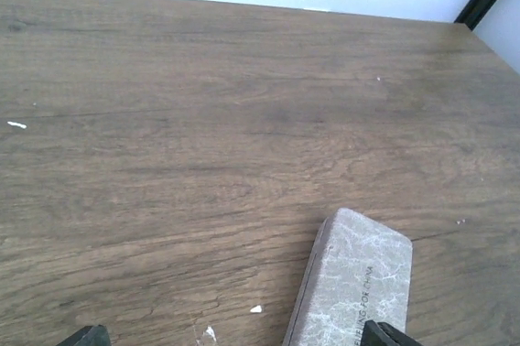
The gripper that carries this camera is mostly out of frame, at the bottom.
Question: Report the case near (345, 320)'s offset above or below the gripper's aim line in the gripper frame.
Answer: Down 8.3 centimetres

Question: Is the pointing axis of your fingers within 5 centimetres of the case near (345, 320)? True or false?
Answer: False

